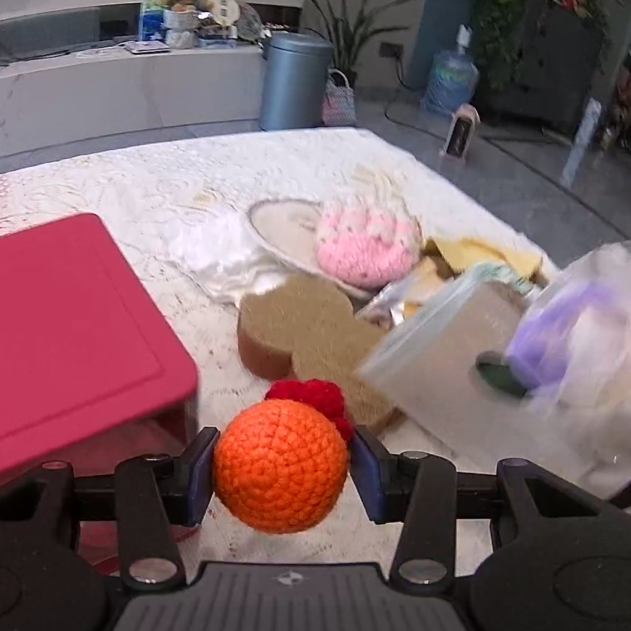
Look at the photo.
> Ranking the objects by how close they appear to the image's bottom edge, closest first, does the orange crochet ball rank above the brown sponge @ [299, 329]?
Yes
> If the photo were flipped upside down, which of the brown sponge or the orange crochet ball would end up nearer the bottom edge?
The brown sponge
